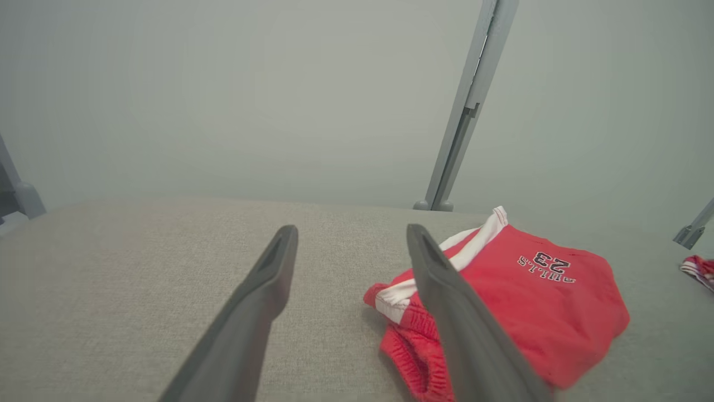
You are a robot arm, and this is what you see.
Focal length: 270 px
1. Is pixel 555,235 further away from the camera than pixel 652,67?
no
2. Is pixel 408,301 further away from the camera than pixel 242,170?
no
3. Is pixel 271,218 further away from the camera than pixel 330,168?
no
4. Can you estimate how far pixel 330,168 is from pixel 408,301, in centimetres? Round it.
about 49 centimeters
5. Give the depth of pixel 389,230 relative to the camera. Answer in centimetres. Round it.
about 37 centimeters
